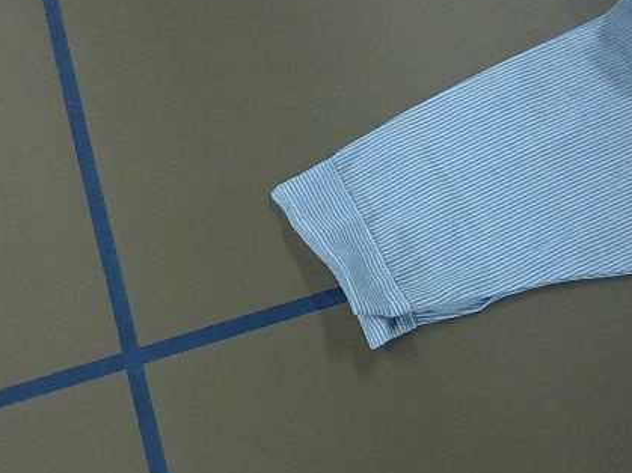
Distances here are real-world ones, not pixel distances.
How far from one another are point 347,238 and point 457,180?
3.11 inches

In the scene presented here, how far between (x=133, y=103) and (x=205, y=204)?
0.265 ft

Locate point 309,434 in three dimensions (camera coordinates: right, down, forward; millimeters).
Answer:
(-3, 114, 410)

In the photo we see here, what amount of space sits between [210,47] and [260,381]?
0.695ft

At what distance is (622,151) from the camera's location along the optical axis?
0.43 m

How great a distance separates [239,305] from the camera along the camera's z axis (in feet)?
1.38

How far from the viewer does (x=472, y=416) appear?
41.0 cm

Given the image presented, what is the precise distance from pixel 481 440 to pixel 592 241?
13.5 centimetres

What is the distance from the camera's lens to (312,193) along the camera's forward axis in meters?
0.43

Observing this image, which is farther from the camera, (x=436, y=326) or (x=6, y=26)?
(x=6, y=26)

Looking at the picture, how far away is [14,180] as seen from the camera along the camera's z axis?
1.426ft

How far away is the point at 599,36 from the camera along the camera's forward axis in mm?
444

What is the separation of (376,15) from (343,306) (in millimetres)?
189

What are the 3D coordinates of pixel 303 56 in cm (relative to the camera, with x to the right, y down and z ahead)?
(-0.8, -11.6, 44.6)

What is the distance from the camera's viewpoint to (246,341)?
41.9 centimetres

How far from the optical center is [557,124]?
0.43 m

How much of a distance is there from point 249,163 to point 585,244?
211mm

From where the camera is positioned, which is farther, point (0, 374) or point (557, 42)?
point (557, 42)

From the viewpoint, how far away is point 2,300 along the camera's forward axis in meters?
0.42

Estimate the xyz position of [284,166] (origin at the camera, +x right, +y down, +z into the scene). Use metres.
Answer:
(-0.020, -0.044, 0.435)
